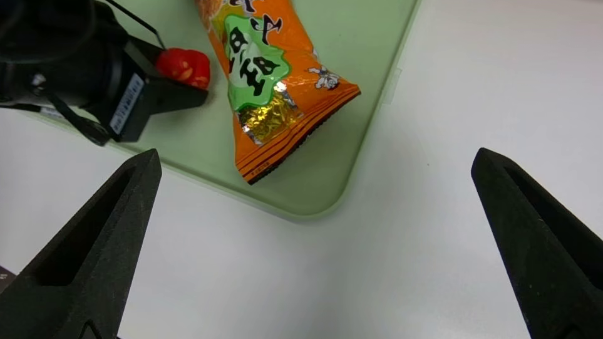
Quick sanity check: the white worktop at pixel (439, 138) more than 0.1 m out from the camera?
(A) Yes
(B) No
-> (A) Yes
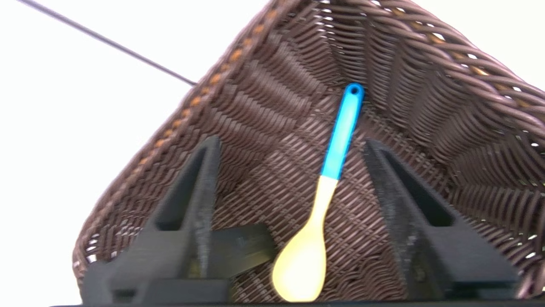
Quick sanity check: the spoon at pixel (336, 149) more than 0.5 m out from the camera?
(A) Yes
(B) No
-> (B) No
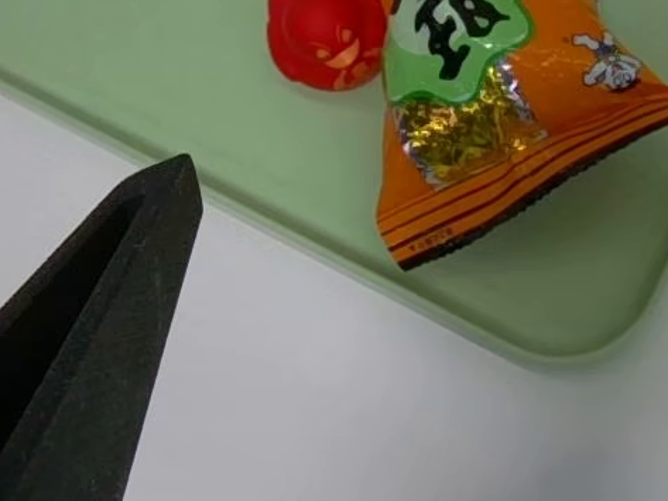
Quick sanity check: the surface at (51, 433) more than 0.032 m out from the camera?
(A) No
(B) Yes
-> (B) Yes
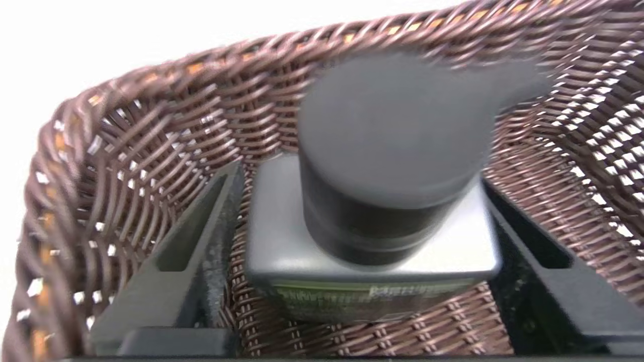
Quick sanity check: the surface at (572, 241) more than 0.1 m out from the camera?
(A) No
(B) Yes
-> (B) Yes
